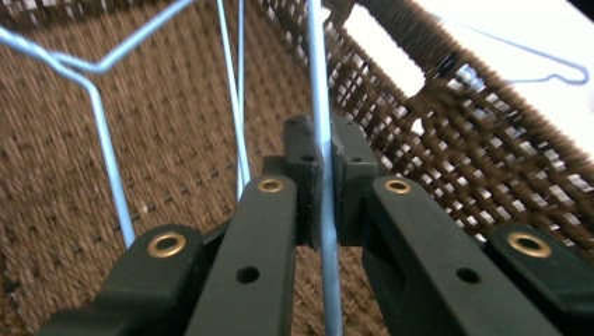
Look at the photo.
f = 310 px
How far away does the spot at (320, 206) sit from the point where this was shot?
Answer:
roughly 3.6 in
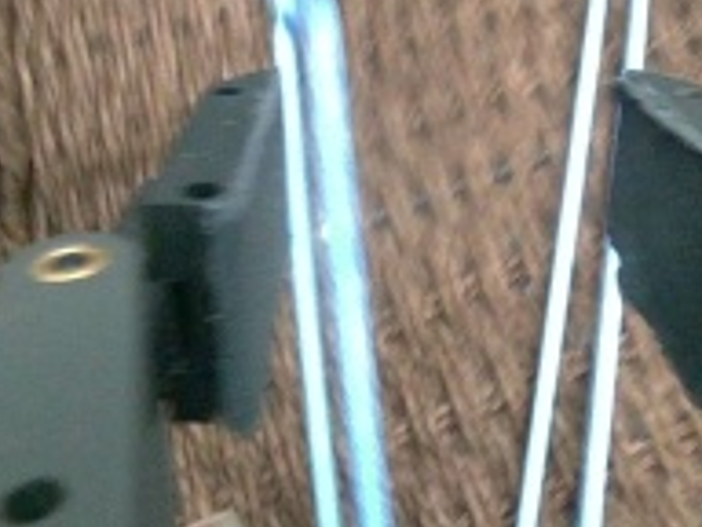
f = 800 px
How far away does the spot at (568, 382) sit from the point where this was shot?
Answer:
roughly 7.6 in
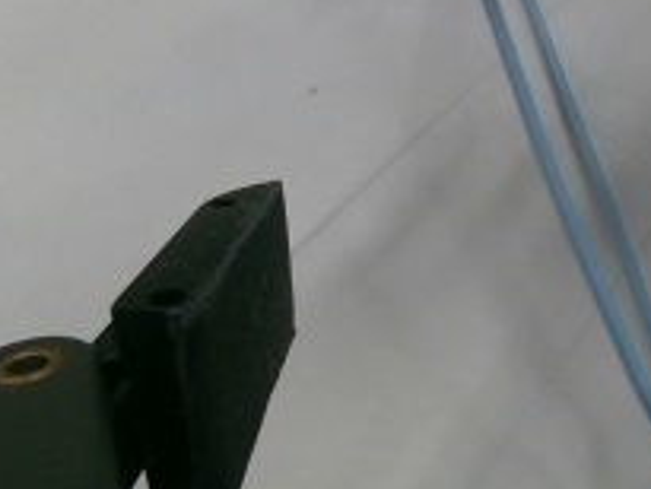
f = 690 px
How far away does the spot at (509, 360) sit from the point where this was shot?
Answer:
roughly 8.4 in
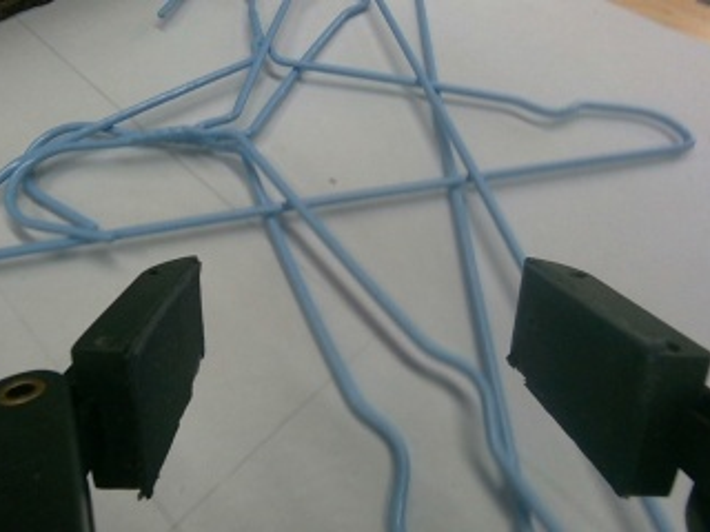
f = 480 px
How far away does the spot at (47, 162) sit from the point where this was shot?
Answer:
roughly 8.3 in
